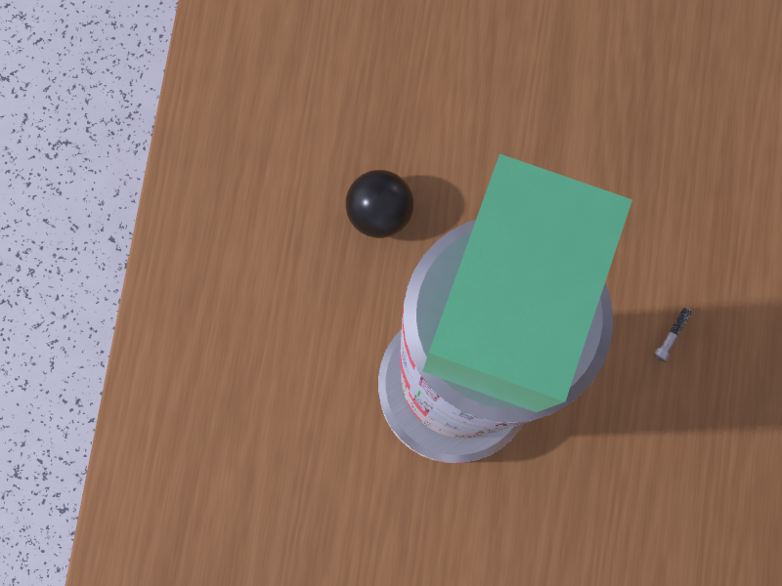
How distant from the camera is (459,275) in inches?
10.64

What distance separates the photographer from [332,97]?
627 mm

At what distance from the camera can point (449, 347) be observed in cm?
26.7

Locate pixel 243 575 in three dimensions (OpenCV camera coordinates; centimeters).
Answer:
(-8.2, 15.8, 58.1)

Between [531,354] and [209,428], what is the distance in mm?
361

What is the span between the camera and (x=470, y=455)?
0.558m

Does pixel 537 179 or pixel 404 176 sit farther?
pixel 404 176

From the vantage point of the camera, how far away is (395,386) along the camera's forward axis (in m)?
0.563

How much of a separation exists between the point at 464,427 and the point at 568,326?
5.24 inches

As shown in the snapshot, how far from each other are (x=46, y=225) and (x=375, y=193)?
101.0 cm

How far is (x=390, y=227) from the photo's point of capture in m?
0.584

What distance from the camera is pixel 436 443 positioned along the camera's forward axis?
21.98 inches

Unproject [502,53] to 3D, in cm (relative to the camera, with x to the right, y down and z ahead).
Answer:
(6.8, -14.6, 63.1)

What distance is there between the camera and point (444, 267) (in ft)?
1.068

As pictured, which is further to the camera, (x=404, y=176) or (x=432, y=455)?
(x=404, y=176)

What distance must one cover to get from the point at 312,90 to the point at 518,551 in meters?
0.296

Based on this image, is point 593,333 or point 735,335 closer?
point 593,333
